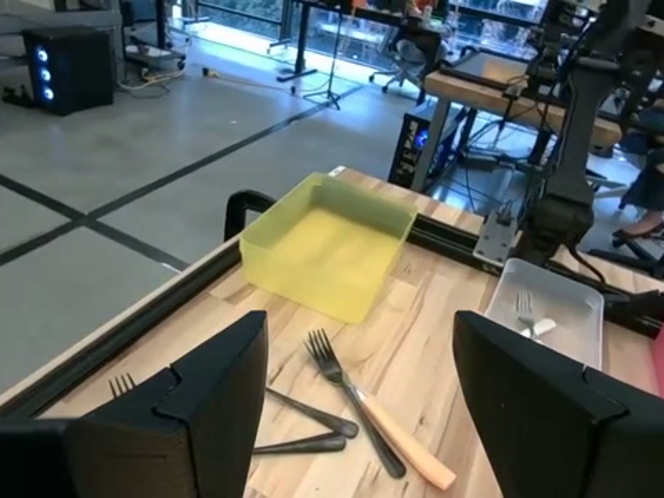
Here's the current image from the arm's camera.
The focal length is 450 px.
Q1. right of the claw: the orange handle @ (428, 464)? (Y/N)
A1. Y.

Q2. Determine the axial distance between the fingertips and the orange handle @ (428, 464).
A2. About 217mm.

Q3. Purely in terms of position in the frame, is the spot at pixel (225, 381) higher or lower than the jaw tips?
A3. Lower.

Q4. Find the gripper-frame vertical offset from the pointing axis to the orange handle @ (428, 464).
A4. 260mm down.

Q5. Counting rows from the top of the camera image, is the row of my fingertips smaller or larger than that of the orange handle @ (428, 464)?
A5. Smaller.

